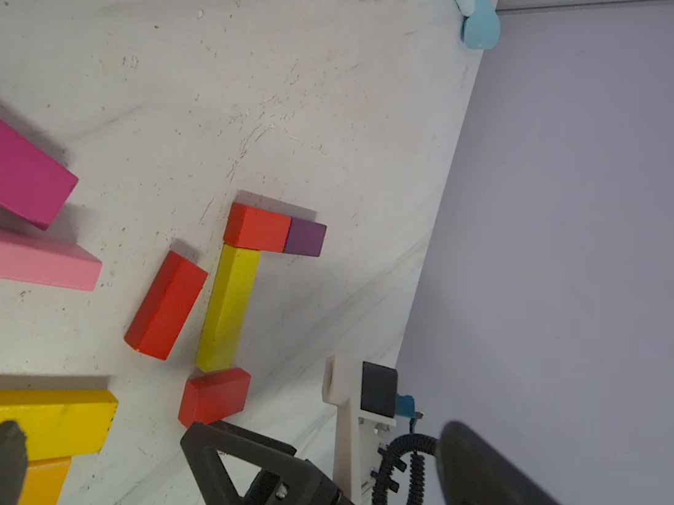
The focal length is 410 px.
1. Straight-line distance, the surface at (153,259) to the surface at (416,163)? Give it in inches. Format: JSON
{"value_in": 16.2}
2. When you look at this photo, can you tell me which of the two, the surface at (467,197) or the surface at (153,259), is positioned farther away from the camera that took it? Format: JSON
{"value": "surface at (467,197)"}
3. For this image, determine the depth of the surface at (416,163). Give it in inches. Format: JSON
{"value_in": 22.8}
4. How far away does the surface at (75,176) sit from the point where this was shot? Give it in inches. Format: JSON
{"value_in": 7.3}
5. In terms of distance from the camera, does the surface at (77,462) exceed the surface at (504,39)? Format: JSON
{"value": false}
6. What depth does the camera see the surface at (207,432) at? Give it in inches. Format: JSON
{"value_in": 9.9}
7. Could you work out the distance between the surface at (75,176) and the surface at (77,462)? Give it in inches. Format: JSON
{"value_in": 6.6}
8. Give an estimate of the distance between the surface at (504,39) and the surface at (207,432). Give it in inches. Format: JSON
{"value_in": 28.5}
